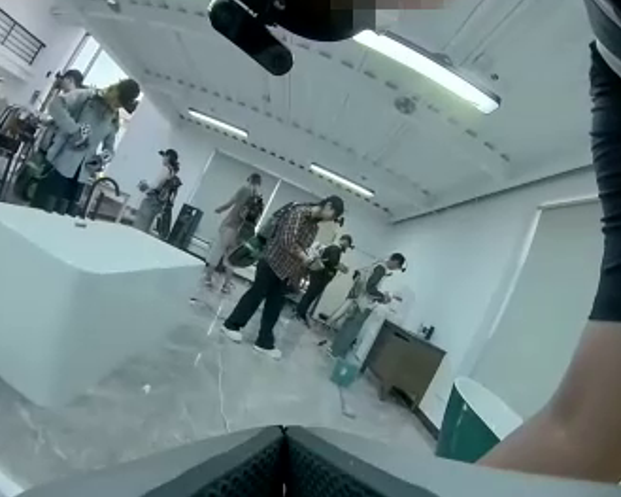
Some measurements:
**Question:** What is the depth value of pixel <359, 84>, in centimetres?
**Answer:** about 280.7 cm

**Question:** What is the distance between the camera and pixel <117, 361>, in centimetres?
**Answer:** about 114.8 cm

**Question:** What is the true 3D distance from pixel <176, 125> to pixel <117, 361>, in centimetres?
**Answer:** about 495.4 cm

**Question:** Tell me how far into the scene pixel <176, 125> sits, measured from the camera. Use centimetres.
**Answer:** about 488.1 cm

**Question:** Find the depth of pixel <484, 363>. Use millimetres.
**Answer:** about 2507 mm

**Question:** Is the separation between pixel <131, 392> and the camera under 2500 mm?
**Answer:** yes

